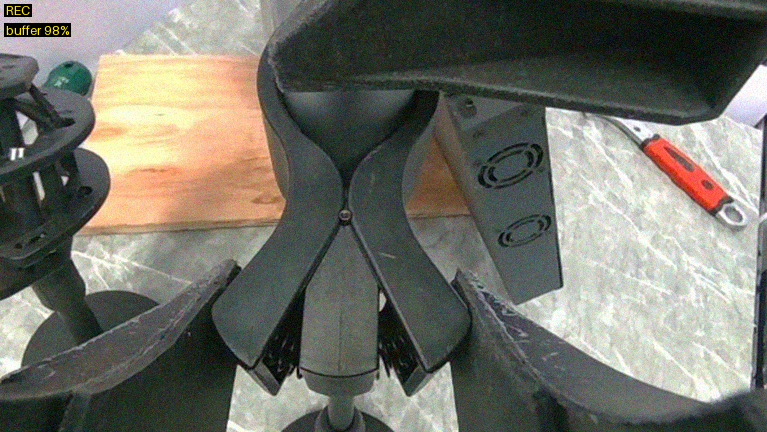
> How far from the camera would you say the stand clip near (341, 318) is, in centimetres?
11
